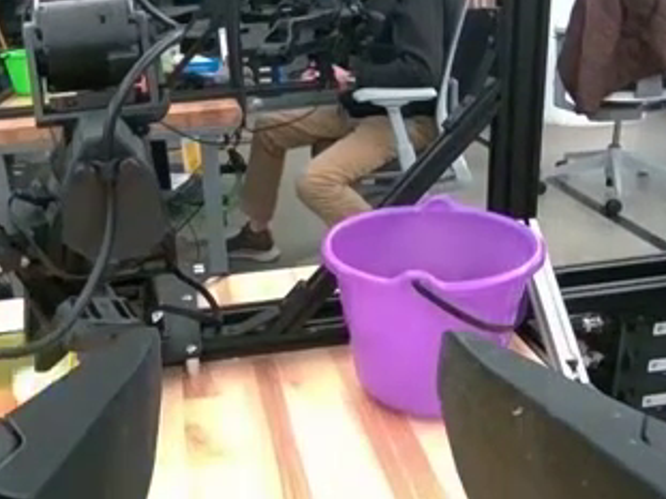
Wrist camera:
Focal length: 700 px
**depth check: the surface at (654, 153) beyond the surface at (506, 112)?**
Yes.

**quick q: the surface at (418, 189) farther from cam than the surface at (318, 18)?**
No.

**Is the surface at (315, 470) in front of the surface at (425, 114), as seen from the camera?**
Yes.

**Let me know the depth of the surface at (213, 101). No need to be exact. Reply in plain English.**
Somewhere near 189 cm.

**How far do you reckon the surface at (506, 112) is from the surface at (425, 114)? No need to be exact. Reply in plain English.**
Straight line: 172 cm.

